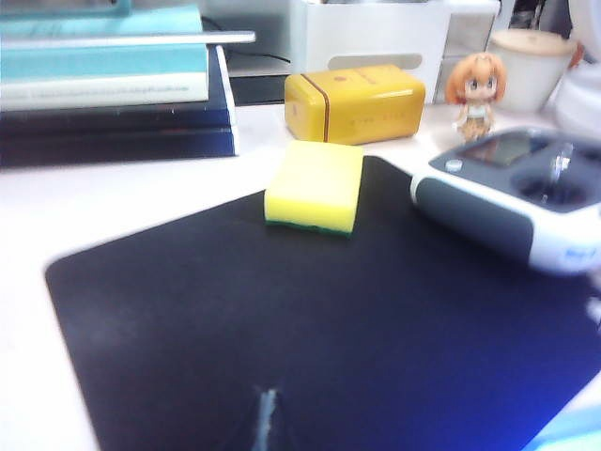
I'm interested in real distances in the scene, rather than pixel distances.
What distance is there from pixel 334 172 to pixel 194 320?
0.543 feet

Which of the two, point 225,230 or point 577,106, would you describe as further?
point 577,106

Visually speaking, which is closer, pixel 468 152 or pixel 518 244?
pixel 518 244

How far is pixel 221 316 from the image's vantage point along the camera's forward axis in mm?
269

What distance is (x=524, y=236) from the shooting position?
0.286 metres

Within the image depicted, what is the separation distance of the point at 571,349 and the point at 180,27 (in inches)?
18.02

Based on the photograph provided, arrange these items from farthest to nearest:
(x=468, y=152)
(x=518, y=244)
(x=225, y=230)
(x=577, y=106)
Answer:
(x=577, y=106) > (x=468, y=152) > (x=225, y=230) > (x=518, y=244)

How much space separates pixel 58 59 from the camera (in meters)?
0.401

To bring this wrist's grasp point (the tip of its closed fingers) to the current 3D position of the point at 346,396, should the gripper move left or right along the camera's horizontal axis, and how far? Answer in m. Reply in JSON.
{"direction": "right", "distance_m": 0.030}

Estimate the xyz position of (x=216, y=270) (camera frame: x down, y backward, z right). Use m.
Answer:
(0.031, -0.302, -0.065)

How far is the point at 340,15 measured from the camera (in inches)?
18.88

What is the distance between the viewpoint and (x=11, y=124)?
1.294ft

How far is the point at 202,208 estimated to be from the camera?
36.8 cm

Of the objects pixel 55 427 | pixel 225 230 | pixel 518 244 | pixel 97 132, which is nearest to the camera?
pixel 55 427

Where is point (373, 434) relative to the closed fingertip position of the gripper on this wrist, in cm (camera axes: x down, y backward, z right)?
(6.6, -11.9, 4.1)

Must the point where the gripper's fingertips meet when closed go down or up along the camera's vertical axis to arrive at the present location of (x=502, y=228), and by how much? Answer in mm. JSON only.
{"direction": "up", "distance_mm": 36}

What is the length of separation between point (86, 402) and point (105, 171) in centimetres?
25.3

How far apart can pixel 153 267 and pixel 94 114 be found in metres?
0.195

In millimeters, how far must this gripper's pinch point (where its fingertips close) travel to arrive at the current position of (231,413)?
141

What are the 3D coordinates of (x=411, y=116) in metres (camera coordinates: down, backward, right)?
(-0.122, -0.471, 0.114)

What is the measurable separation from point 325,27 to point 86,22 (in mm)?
262

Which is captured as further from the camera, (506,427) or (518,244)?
(518,244)

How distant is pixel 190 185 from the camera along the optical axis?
0.397 meters

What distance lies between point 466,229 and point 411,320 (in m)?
0.094

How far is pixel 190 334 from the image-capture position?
25.8cm

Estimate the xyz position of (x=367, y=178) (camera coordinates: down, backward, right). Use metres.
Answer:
(-0.046, -0.410, 0.057)

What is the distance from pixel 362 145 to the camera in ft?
1.560
